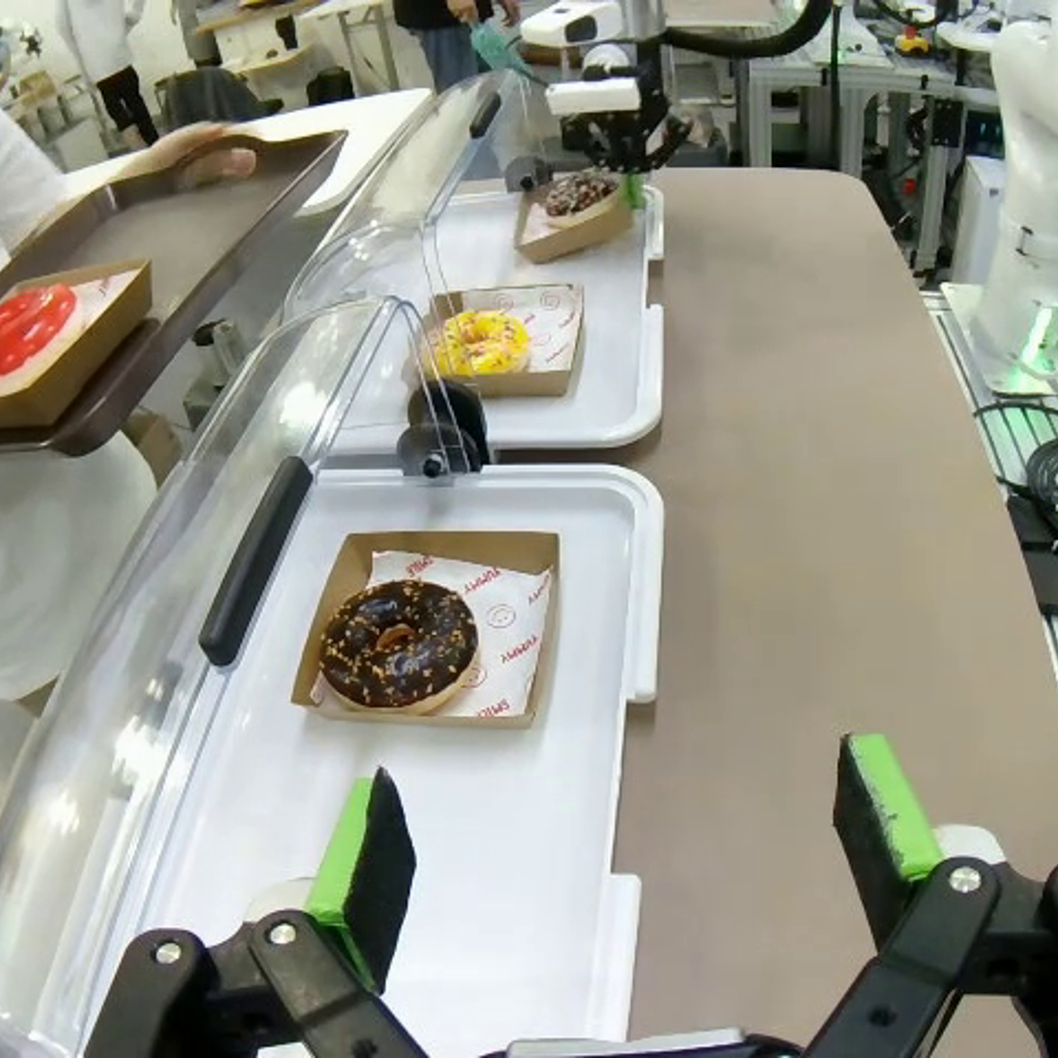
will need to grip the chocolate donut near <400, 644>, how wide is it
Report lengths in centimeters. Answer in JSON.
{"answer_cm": 9.1}
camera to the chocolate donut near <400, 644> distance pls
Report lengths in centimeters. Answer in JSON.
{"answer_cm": 45.1}
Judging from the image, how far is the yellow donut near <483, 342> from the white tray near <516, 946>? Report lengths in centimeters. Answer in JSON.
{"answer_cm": 46.9}
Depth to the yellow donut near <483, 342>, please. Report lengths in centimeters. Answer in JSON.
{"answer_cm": 65.1}
